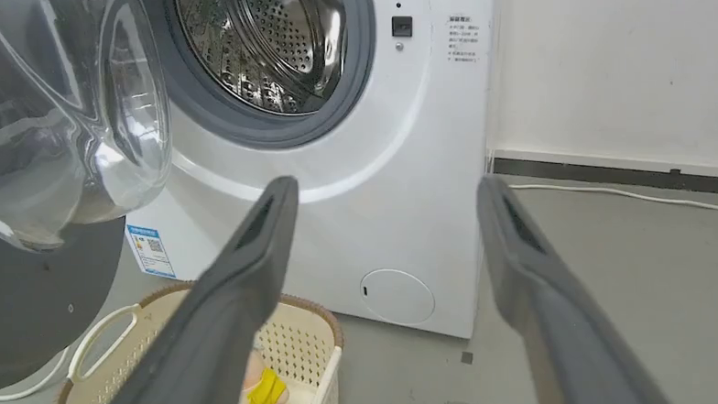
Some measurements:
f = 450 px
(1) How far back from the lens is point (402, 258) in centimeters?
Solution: approximately 63.1 cm
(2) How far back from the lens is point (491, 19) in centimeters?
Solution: approximately 42.0 cm
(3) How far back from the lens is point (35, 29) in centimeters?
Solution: approximately 32.0 cm
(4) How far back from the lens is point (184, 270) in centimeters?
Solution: approximately 81.2 cm
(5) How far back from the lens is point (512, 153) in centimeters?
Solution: approximately 105.8 cm
